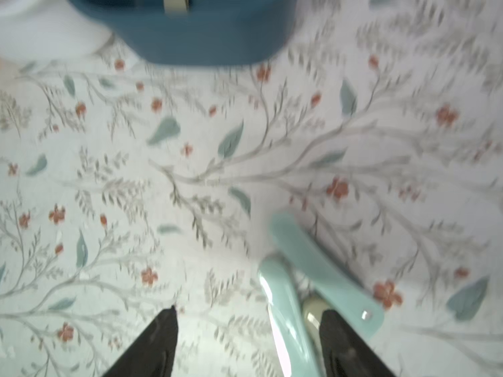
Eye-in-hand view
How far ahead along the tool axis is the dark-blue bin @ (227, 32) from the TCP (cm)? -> Looks like 10.6 centimetres.
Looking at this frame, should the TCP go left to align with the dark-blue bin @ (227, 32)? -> Yep.
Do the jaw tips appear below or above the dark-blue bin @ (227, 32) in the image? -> In the image, the jaw tips are below the dark-blue bin @ (227, 32).
